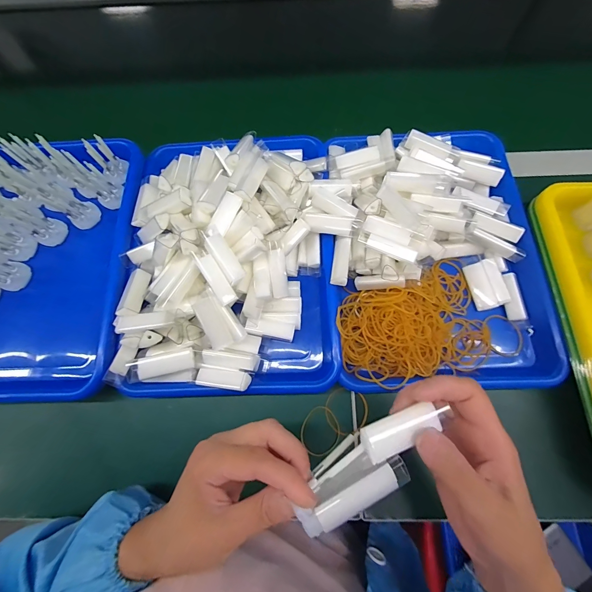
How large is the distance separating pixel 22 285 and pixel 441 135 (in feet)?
1.884

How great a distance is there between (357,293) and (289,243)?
0.336 feet

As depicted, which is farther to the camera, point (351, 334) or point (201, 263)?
point (351, 334)

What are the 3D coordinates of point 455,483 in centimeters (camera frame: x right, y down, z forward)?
(9.8, 11.4, 19.4)

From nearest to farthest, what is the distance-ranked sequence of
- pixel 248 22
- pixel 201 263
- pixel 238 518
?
pixel 238 518, pixel 201 263, pixel 248 22

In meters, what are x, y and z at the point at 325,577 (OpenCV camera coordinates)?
(0.026, 0.242, 0.279)

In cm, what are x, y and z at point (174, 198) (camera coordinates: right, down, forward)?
(-13.5, -11.1, 33.1)

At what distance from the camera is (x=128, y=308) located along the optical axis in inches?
12.59

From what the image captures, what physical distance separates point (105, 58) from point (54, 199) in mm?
1273

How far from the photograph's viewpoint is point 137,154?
0.401 meters

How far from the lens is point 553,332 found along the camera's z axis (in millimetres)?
332

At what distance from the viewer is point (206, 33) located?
3.762ft

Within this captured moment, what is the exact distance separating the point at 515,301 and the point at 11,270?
1.976 ft

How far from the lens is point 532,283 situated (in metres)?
0.353

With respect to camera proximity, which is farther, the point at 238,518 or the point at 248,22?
the point at 248,22

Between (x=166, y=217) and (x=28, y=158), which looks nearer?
(x=166, y=217)

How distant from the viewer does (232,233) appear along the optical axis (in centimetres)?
33.2

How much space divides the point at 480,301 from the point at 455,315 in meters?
0.035

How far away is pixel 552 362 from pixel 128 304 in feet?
1.499

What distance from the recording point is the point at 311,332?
0.360 meters

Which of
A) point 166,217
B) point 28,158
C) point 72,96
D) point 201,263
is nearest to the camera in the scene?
point 201,263

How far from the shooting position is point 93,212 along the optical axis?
15.32 inches

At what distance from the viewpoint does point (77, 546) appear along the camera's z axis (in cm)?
24.1
